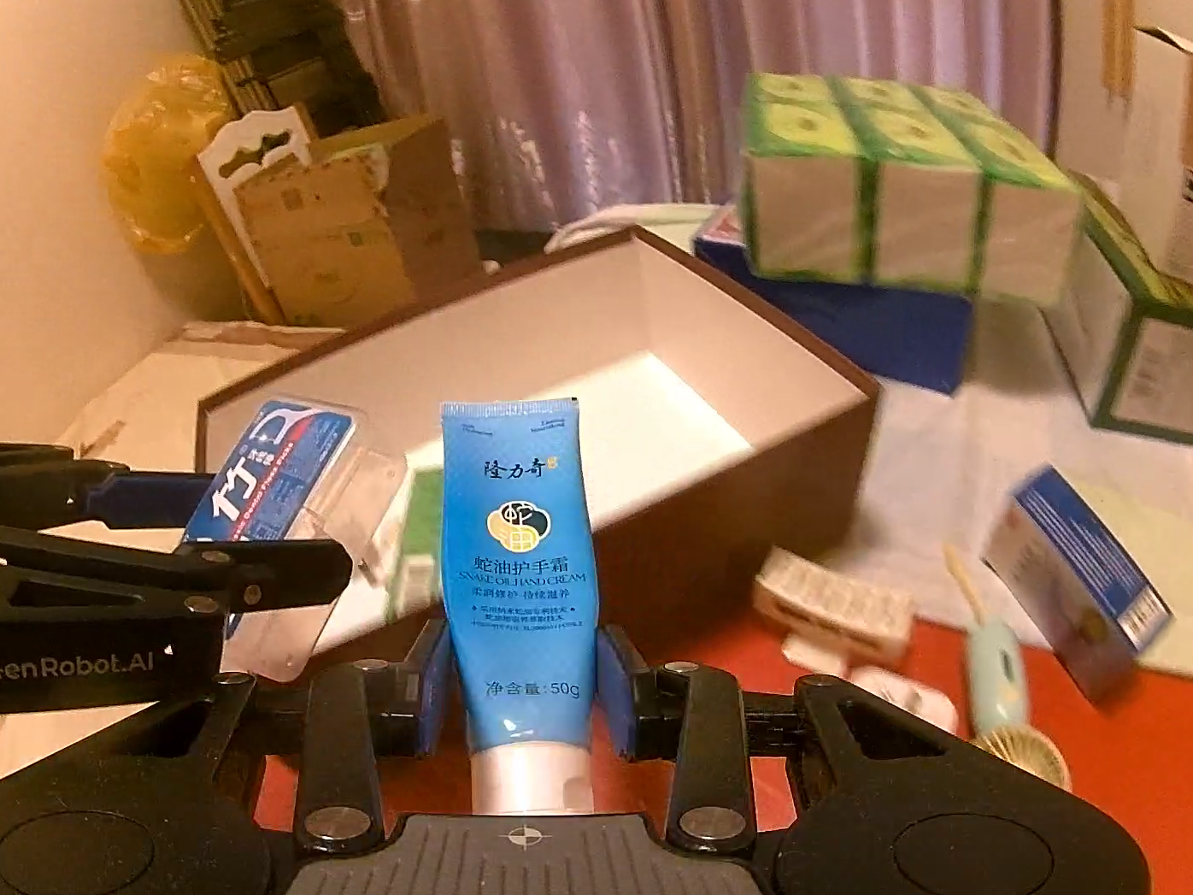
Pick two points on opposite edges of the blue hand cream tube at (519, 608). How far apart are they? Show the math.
Actual span ~ 3.4 cm
Edge pixels: (446, 610), (597, 606)
Span in pixels = sqrt((597 - 446)**2 + (610 - 606)**2) = 151 px
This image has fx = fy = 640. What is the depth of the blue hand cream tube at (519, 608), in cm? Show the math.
Distance from the camera = focal length * actual span / span in pixels = 640 * 3.4 / 151 = 14.4 cm
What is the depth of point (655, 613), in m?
0.31
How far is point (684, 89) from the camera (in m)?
1.21
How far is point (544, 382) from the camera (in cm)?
49.8
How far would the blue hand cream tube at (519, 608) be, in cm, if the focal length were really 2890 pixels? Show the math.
Distance from the camera = focal length * actual span / span in pixels = 2890 * 3.4 / 151 = 65.1 cm
